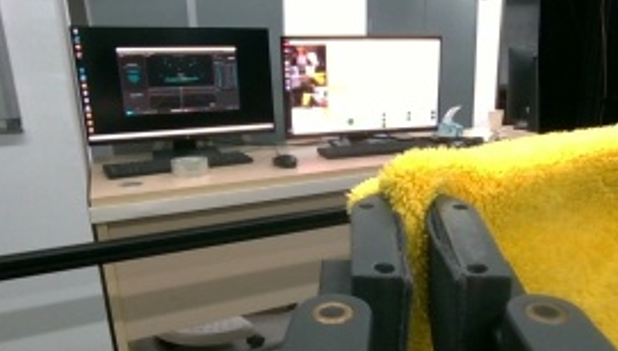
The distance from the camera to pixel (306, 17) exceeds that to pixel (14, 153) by 3.32 m.
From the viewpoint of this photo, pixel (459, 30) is 5.19 m away.
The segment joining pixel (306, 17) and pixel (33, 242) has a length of 3.69 m.
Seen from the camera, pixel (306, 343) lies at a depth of 0.06 m.
